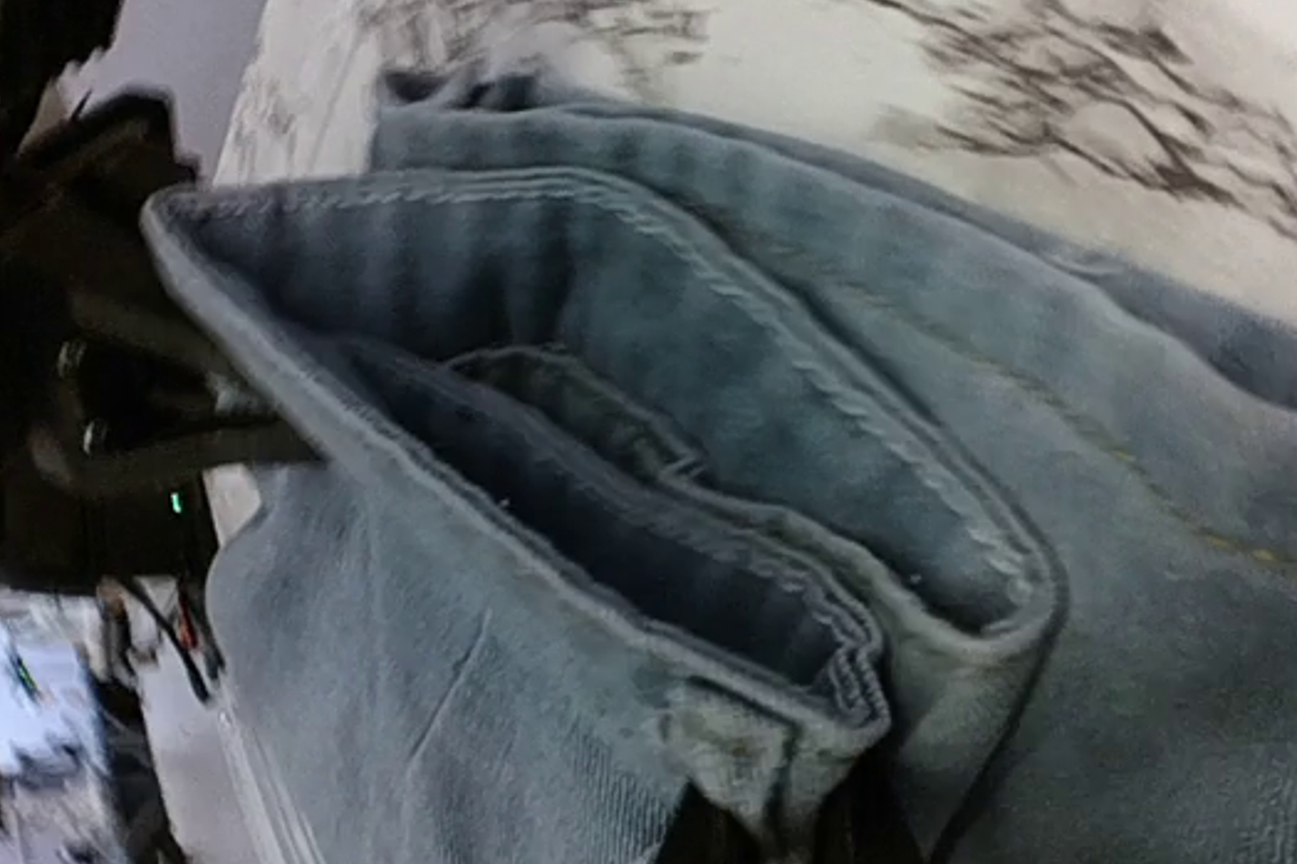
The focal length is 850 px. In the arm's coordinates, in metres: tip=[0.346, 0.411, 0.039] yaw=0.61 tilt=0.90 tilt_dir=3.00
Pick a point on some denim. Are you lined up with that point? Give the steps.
Denim: at (758, 464)
Going straight down, the gripper lands at: (906, 732)
Error right in the image ≈ -0.017 m
Error up in the image ≈ 0.041 m
Image right, in the arm's axes = (cos(yaw), sin(yaw)) = (cos(0.61), sin(0.61)) = (0.820, 0.573)
Image up, in the arm's axes = (-sin(yaw), cos(yaw)) = (-0.573, 0.820)
Move = error right × image right + error up × image up = -0.017 × (0.820, 0.573) + 0.041 × (-0.573, 0.820) = (-0.037, 0.024) m
Target = tip + move = (0.346, 0.411) + (-0.037, 0.024) = (0.309, 0.435) m
Distance to move = √((-0.037)² + 0.024²) = 0.044 m
Lined up (within 0.02 m)? 0.044 ≥ 0.02, so no
